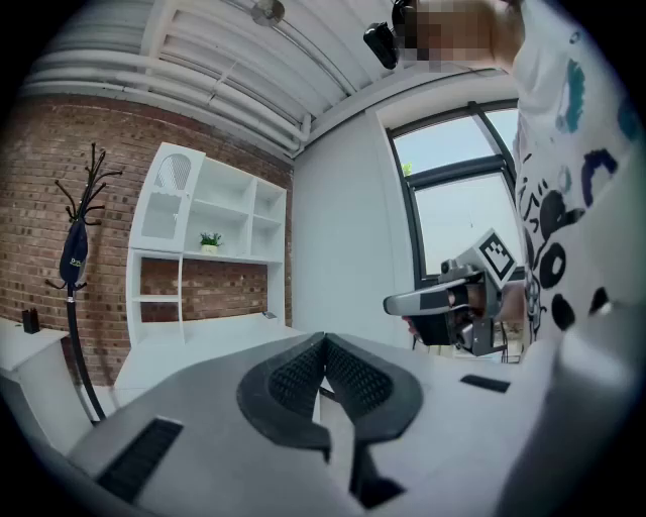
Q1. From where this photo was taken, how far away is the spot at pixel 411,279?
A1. about 0.887 m

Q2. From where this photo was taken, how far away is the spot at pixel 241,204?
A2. about 1.154 m

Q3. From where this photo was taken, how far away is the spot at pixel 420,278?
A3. about 1.062 m

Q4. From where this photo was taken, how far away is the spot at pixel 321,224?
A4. about 1.393 m

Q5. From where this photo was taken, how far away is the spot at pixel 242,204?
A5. about 1.136 m

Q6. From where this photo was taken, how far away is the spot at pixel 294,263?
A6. about 1.593 m

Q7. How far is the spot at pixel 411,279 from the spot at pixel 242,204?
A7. about 1.375 m

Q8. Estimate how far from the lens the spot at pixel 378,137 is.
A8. about 1.081 m

